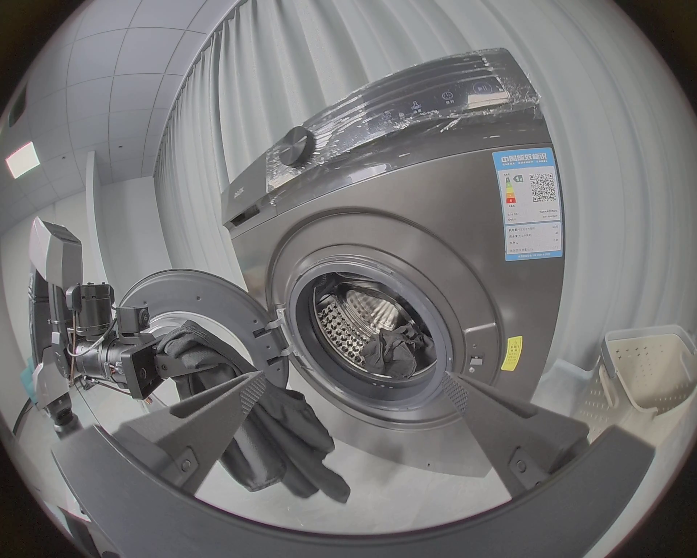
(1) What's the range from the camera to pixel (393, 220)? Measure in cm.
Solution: around 21.2 centimetres
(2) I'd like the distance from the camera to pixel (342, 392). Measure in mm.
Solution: around 391 millimetres
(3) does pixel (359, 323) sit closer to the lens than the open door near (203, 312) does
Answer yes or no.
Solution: no
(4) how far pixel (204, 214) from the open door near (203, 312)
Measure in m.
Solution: around 1.452 metres
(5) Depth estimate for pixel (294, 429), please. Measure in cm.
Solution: around 22.1 centimetres
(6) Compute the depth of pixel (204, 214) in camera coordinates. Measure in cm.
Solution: around 128.3 centimetres
